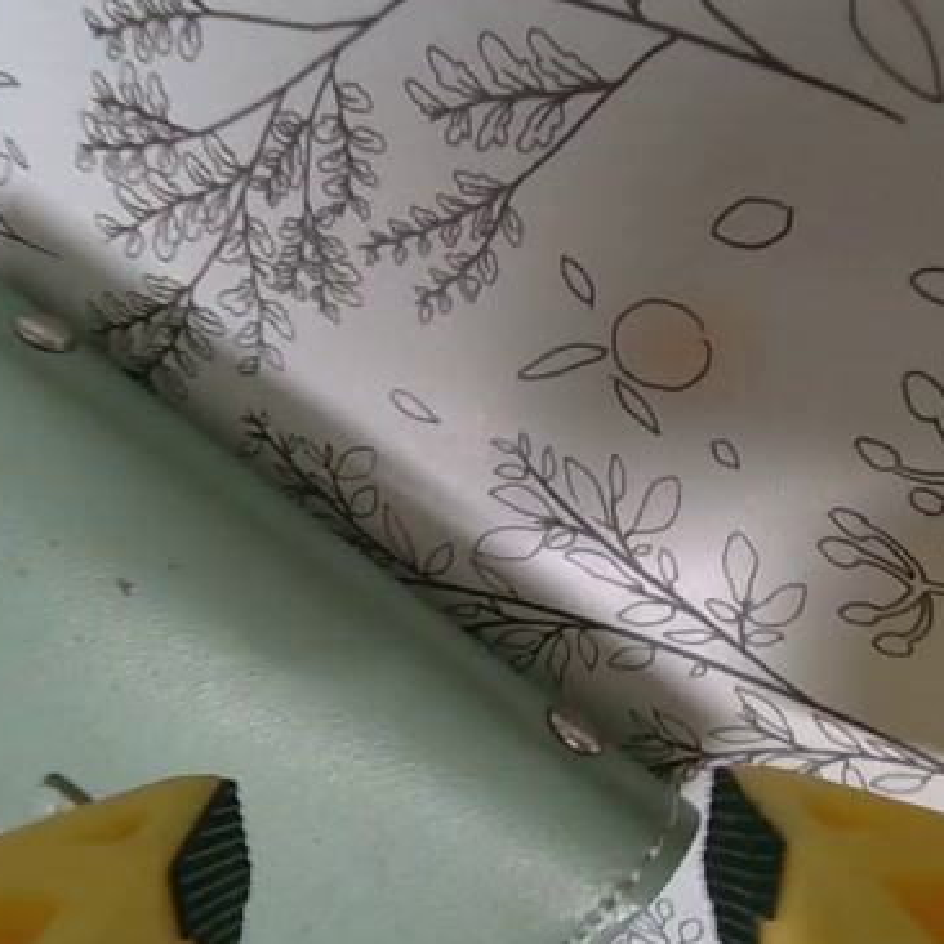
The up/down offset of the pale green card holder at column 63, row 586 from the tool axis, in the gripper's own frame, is 0.3 inches up.
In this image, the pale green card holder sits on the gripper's left.
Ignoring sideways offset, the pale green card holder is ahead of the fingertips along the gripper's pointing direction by 1.0 inches.
